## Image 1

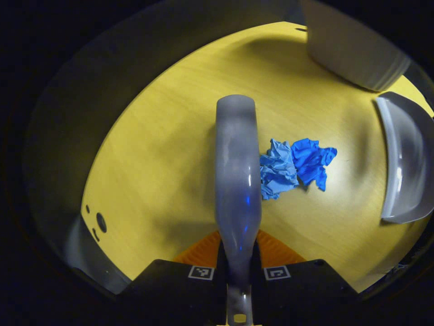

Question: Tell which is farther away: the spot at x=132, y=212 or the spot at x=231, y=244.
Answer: the spot at x=132, y=212

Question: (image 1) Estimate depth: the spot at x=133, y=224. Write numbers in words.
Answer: nineteen centimetres

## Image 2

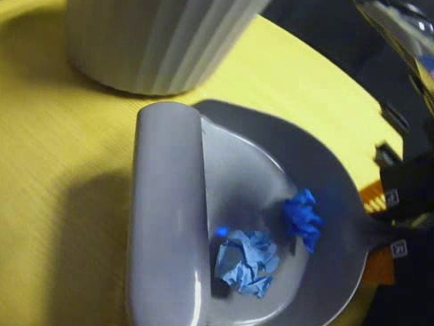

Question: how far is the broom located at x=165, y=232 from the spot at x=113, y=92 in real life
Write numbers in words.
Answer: twenty centimetres

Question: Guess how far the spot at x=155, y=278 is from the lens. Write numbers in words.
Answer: ten centimetres

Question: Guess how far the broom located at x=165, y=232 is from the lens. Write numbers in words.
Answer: eleven centimetres

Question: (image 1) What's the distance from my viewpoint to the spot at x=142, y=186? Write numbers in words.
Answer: nineteen centimetres

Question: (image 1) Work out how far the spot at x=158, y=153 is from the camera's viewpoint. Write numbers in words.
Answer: nineteen centimetres

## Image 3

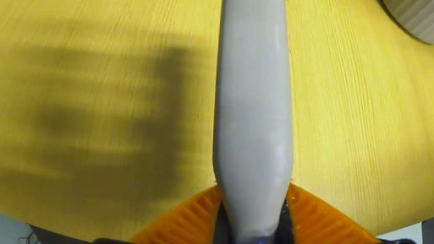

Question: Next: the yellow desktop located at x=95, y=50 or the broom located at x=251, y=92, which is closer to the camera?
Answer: the broom

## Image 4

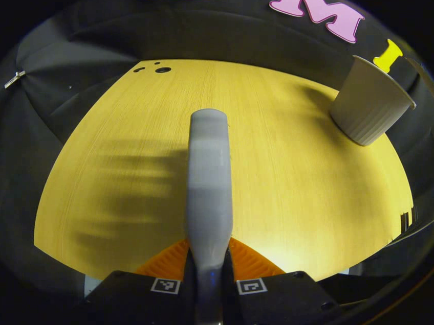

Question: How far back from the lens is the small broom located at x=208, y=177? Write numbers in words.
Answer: twelve centimetres

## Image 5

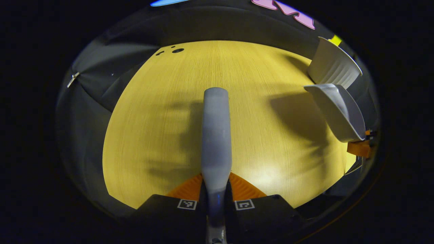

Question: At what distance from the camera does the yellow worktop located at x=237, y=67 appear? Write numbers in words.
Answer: twenty-six centimetres

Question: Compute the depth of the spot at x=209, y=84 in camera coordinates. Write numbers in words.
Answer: twenty-three centimetres

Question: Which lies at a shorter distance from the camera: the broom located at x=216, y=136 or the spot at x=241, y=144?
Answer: the broom located at x=216, y=136

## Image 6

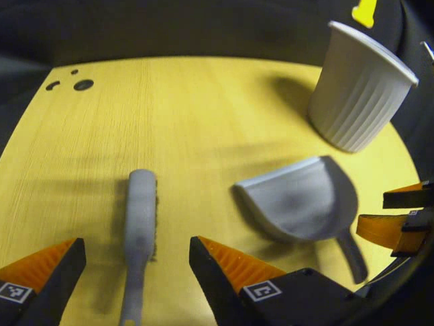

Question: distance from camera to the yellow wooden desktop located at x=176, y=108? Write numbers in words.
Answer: forty-one centimetres

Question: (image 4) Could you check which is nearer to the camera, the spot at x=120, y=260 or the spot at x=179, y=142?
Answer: the spot at x=120, y=260

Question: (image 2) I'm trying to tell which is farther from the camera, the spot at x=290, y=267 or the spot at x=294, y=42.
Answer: the spot at x=294, y=42

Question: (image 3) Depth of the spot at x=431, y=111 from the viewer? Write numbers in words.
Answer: thirty-one centimetres

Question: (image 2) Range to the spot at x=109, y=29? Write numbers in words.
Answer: eighteen centimetres

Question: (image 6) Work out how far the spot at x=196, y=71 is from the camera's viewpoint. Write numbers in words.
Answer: fifty-one centimetres

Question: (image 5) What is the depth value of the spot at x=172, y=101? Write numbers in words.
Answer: twenty-one centimetres

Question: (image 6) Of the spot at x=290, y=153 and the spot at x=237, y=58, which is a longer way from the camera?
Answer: the spot at x=237, y=58

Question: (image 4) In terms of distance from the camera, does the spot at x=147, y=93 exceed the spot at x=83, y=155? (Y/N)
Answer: Y

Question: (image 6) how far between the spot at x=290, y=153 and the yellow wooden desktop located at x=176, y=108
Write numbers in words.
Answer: twenty-four centimetres

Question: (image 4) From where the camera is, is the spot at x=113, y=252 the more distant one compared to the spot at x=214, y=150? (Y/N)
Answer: Y

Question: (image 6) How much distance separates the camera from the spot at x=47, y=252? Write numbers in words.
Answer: nine centimetres

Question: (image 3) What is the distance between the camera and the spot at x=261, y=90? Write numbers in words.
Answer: twelve centimetres

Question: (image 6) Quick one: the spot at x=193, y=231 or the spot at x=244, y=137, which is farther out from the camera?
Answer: the spot at x=244, y=137

